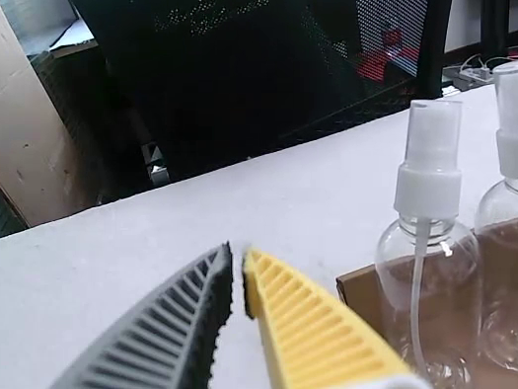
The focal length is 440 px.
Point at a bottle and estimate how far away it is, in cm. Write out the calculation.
Location: (431, 289)
Edges: (376, 253), (479, 253)
Size in the image = 479 - 376 = 103 px
True size ≈ 4.1 cm
Distance from the camera = focal length × true size / size in the image = 440 × 4.1 / 103 = 17.5 cm
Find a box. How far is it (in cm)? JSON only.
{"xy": [499, 388], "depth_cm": 21.9}
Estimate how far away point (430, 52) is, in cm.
65.5
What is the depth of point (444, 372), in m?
0.220
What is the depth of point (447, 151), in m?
0.165
